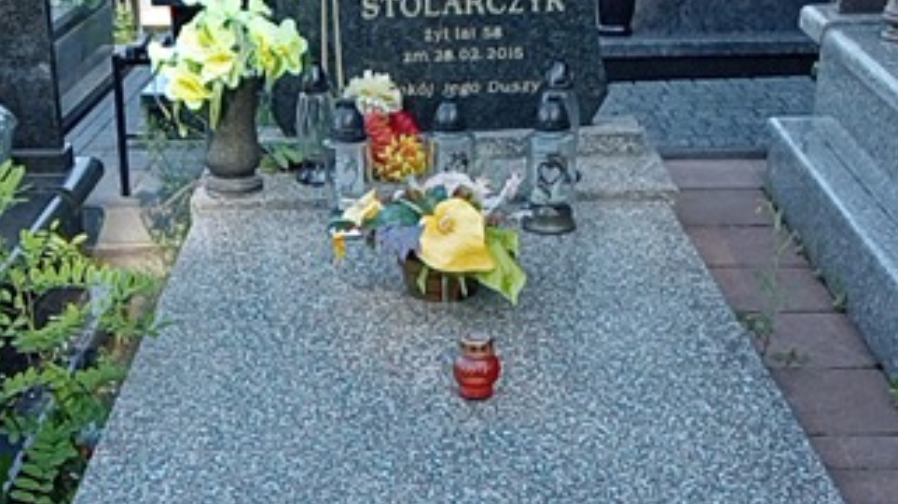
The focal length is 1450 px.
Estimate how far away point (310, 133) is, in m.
3.429
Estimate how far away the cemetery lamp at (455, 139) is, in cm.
358.2
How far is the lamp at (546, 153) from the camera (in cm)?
321.0
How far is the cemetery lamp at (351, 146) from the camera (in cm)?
352.0
